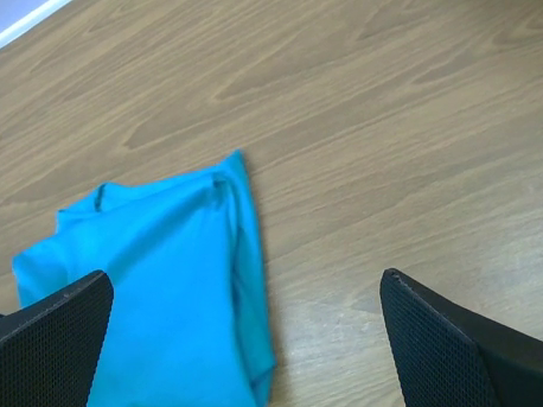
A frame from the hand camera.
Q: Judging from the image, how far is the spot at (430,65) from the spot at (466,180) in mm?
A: ~92 millimetres.
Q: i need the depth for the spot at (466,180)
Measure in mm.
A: ~308 millimetres.
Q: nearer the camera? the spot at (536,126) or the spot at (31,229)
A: The spot at (536,126).
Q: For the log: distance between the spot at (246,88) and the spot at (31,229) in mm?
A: ~277 millimetres.
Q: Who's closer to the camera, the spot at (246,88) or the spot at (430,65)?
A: The spot at (430,65).
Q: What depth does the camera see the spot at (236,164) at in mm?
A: ~383 millimetres.
